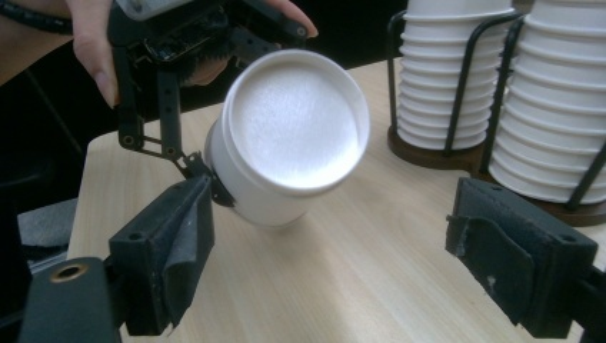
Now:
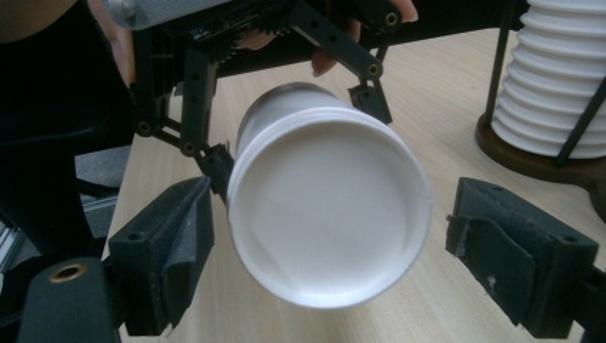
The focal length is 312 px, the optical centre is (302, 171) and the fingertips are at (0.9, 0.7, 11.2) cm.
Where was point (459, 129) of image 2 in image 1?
[375, 139]
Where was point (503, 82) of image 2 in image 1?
[399, 97]
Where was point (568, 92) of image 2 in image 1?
[440, 99]
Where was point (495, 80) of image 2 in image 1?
[392, 99]
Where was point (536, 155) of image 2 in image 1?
[430, 150]
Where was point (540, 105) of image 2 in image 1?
[425, 111]
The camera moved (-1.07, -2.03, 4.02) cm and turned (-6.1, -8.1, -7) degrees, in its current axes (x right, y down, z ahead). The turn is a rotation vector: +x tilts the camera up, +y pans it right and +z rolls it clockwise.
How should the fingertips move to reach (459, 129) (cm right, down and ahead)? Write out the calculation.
Match in image 1: (375, 139)
Lens distortion: small
Corrected for the turn = (375, 139) rotated by (6.1, 8.1, 7) degrees = (431, 115)
Parallax in x = 431 - 459 = -28 px
Pixels from centre = 431 - 302 = 129 px
Depth = (focal length * move right - pixels from centre * move ahead) / parallax = (312 * (-1.07) - 129 * 4.02) / (-28) = (-333.84 - 518.58) / (-28) = -852.42 / (-28) = 30.4 cm
Right of the camera: about 15.4 cm
Down from the camera: about -4.2 cm
Offset = (right, down, depth) - fingertips = (15.4, -4.2, 30.4) - (0.9, 0.7, 11.2) = (14.5, -4.9, 19.2) cm
Between the fingers? no
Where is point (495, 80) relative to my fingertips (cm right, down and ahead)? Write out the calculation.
Match in image 1: (392, 99)
Lens distortion: small
Corrected for the turn = (392, 99) rotated by (6.1, 8.1, 7) degrees = (457, 73)
Parallax in x = 457 - 495 = -38 px
Pixels from centre = 457 - 302 = 155 px
Depth = (focal length * move right - pixels from centre * move ahead) / parallax = (312 * (-1.07) - 155 * 4.02) / (-38) = (-333.84 - 623.1) / (-38) = -956.94 / (-38) = 25.2 cm
Right of the camera = (x - centre x) * depth / focal length = (495 - 302) * 25.2 / 312 = 15.6 cm
Down from the camera = (y - centre y) * depth / focal length = (80 - 171) * 25.2 / 312 = -7.3 cm
Offset = (right, down, depth) - fingertips = (15.6, -7.3, 25.2) - (0.9, 0.7, 11.2) = (14.7, -8.0, 14.0) cm
Between the fingers? no
